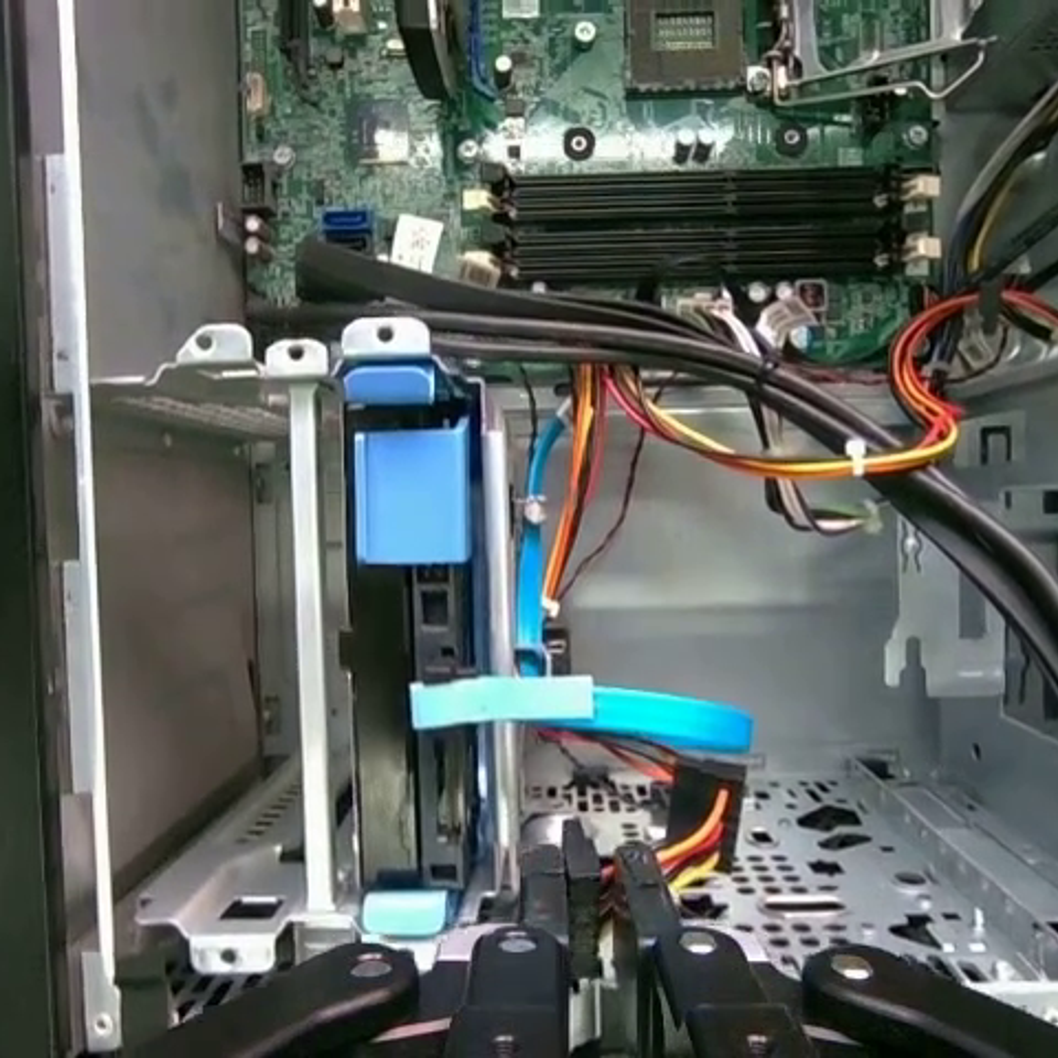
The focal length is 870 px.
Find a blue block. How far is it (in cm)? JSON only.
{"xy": [413, 472], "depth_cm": 17.2}
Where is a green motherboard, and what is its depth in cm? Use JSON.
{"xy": [344, 133], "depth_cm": 30.8}
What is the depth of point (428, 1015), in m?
0.101
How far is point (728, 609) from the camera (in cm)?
32.9
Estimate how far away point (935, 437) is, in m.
0.230
